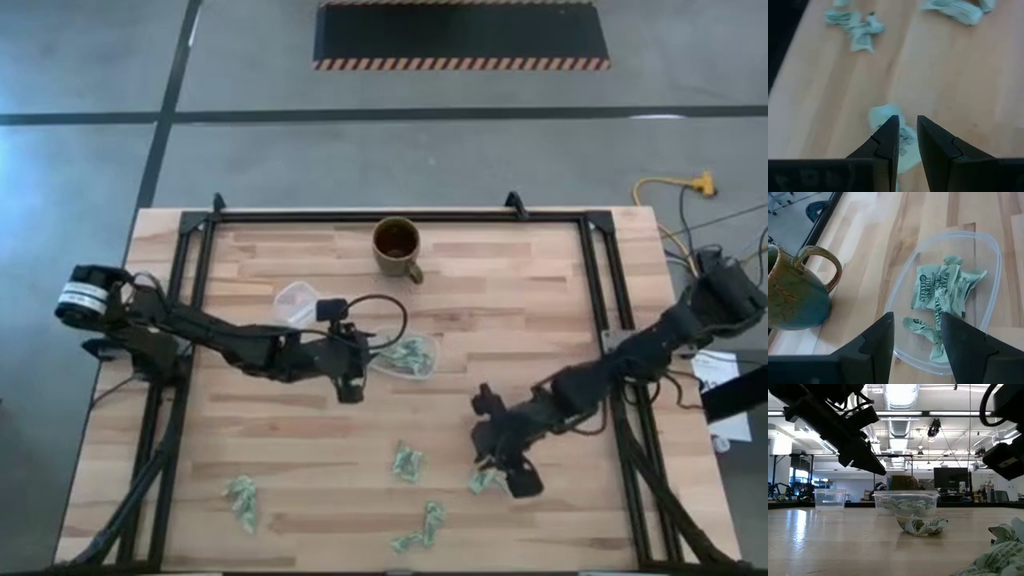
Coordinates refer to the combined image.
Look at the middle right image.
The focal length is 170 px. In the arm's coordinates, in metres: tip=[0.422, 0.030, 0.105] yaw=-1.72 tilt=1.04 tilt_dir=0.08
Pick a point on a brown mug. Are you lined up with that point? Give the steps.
Brown mug: at (778, 288)
Where the gripper would land if lowered straight down: (941, 351)
Error right in the picture ≈ -0.161 m
Error up in the picture ≈ 0.068 m
Picture right, in the arm's axes = (cos(yaw), sin(yaw)) = (cos(-1.72), sin(-1.72)) = (-0.149, -0.989)
Picture up, in the arm's axes = (-sin(yaw), cos(yaw)) = (0.989, -0.149)
Move = error right × picture right + error up × picture up = -0.161 × (-0.149, -0.989) + 0.068 × (0.989, -0.149) = (0.091, 0.149) m
Goal = tip + move = (0.422, 0.030) + (0.091, 0.149) = (0.513, 0.179) m
Length of the move = √(0.091² + 0.149²) = 0.175 m
Lined up (within 0.02 m)? 0.175 ≥ 0.02, so no
